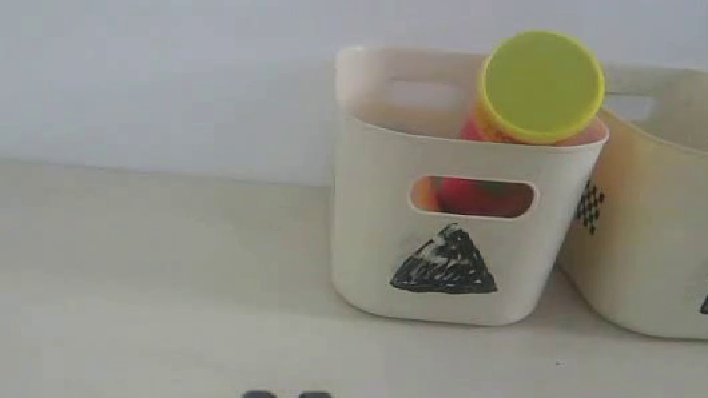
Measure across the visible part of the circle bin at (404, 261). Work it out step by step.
Actual size ≈ 15.6 cm
Opposite edges: (335, 178), (579, 197)
Apparent size = √((579 − 335)² + (197 − 178)²) = 245 px
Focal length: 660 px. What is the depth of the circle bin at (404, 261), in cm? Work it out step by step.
Depth = focal length × actual size / apparent size = 660 × 15.6 / 245 = 42.0 cm
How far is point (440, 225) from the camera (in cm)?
42.2
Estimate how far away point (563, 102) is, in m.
0.38
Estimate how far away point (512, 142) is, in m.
0.39
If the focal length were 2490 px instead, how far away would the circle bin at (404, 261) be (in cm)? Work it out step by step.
Depth = focal length × actual size / apparent size = 2490 × 15.6 / 245 = 158.5 cm
